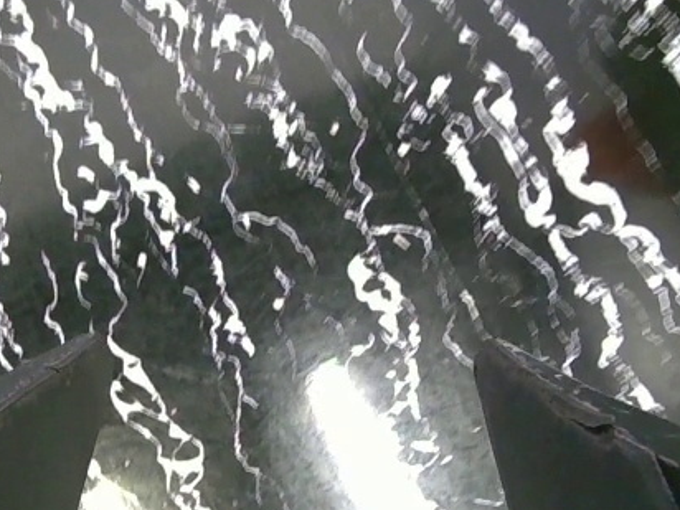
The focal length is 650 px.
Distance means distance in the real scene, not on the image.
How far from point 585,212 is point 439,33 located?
0.162m

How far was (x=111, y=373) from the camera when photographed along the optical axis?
378 mm

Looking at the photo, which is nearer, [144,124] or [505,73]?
[144,124]

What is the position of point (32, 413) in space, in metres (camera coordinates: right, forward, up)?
(-0.052, 0.104, -0.027)

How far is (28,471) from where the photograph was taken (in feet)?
0.338

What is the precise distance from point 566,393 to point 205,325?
0.309 m

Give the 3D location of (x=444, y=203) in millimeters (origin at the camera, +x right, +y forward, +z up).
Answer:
(70, 438, 34)

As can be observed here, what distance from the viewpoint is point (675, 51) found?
1.628 ft

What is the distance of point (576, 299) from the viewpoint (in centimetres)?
43.6

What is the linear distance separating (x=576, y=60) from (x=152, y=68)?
0.303m

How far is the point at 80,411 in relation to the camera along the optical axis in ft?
0.420

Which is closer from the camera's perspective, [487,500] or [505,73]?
[487,500]

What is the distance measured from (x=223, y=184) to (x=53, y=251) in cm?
11.5

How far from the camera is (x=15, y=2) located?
0.428 m

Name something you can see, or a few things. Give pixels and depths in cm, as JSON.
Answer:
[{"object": "black marbled table", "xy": [266, 170], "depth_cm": 42.5}]

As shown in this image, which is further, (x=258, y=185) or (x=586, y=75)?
(x=586, y=75)

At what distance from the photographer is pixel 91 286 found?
38.9cm

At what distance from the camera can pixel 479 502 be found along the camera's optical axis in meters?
0.394
